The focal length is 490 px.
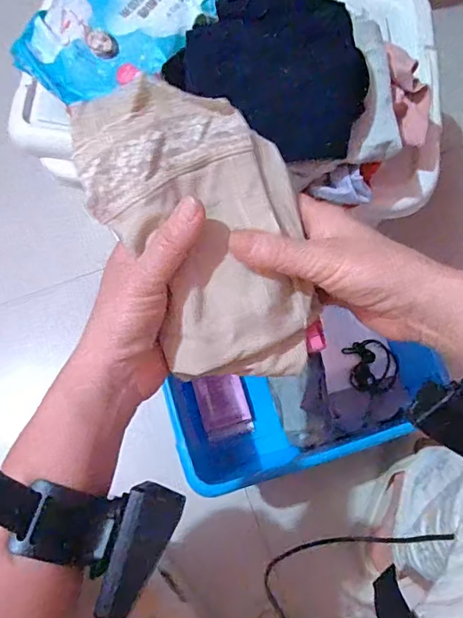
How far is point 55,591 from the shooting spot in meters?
0.270

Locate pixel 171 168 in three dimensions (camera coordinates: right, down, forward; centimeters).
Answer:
(-3.5, -8.2, 28.4)

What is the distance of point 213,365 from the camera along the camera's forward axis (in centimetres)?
30.5

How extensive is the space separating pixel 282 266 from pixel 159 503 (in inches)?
6.15

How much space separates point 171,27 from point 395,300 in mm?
343

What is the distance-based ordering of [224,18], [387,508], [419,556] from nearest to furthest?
[224,18] → [419,556] → [387,508]

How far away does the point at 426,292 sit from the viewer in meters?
0.269

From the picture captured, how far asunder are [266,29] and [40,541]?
16.61 inches

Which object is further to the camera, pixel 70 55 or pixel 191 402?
pixel 191 402

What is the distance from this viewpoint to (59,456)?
25.8cm

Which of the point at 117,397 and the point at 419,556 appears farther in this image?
the point at 419,556

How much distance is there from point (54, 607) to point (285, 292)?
0.225m

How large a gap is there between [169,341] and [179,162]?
111 mm

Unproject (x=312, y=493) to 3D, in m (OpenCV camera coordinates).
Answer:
(0.118, 0.265, 0.699)

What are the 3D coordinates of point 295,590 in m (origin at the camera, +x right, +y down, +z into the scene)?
(0.087, 0.382, 0.657)

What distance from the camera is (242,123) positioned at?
305 mm

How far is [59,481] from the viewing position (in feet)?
0.837

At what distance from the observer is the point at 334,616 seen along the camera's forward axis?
0.644 m

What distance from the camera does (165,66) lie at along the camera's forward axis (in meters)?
0.445

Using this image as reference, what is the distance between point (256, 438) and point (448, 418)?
44.8 centimetres

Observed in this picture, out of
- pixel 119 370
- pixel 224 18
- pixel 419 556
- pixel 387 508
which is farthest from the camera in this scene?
pixel 387 508

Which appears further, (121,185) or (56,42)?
(56,42)

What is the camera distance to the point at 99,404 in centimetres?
27.3
